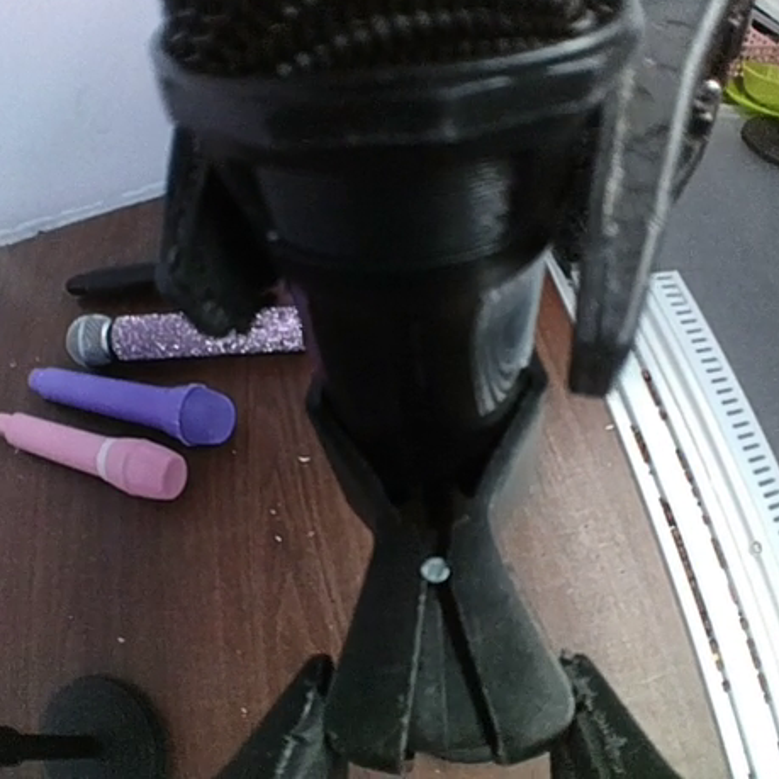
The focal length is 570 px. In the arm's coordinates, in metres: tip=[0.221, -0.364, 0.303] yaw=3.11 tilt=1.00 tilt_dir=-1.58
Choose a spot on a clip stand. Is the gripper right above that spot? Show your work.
Clip stand: pixel (100, 728)
Spot straight below the gripper: (449, 686)
Offset right in the picture ~ -0.256 m
Offset up in the picture ~ -0.043 m
Picture right, in the arm's axes = (cos(yaw), sin(yaw)) = (cos(3.11), sin(3.11)) = (-1.000, 0.032)
Picture up, in the arm's axes = (-sin(yaw), cos(yaw)) = (-0.032, -1.000)
Move = offset right * picture right + offset up * picture up = -0.256 * (-1.000, 0.032) + (-0.043) * (-0.032, -1.000) = (0.257, 0.035) m
Goal = tip + move = (0.221, -0.364) + (0.257, 0.035) = (0.478, -0.329) m
Length of the move = sqrt(0.257**2 + 0.035**2) = 0.259 m
Lined up (within 0.02 m)? 0.259 >= 0.02, so no
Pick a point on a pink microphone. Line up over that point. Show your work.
Pink microphone: pixel (143, 469)
Spot straight below the gripper: (449, 686)
Offset right in the picture ~ -0.241 m
Offset up in the picture ~ 0.153 m
Picture right, in the arm's axes = (cos(yaw), sin(yaw)) = (cos(3.11), sin(3.11)) = (-1.000, 0.032)
Picture up, in the arm's axes = (-sin(yaw), cos(yaw)) = (-0.032, -1.000)
Move = offset right * picture right + offset up * picture up = -0.241 * (-1.000, 0.032) + 0.153 * (-0.032, -1.000) = (0.236, -0.161) m
Goal = tip + move = (0.221, -0.364) + (0.236, -0.161) = (0.457, -0.525) m
Length of the move = sqrt(0.236**2 + (-0.161)**2) = 0.286 m
Lined up already (within 0.02 m)? 0.286 >= 0.02, so no
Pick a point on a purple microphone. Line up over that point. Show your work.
Purple microphone: pixel (192, 413)
Spot straight below the gripper: (449, 686)
Offset right in the picture ~ -0.210 m
Offset up in the picture ~ 0.203 m
Picture right, in the arm's axes = (cos(yaw), sin(yaw)) = (cos(3.11), sin(3.11)) = (-1.000, 0.032)
Picture up, in the arm's axes = (-sin(yaw), cos(yaw)) = (-0.032, -1.000)
Move = offset right * picture right + offset up * picture up = -0.210 * (-1.000, 0.032) + 0.203 * (-0.032, -1.000) = (0.204, -0.210) m
Goal = tip + move = (0.221, -0.364) + (0.204, -0.210) = (0.425, -0.574) m
Length of the move = sqrt(0.204**2 + (-0.210)**2) = 0.293 m
Lined up already (within 0.02 m)? 0.293 >= 0.02, so no
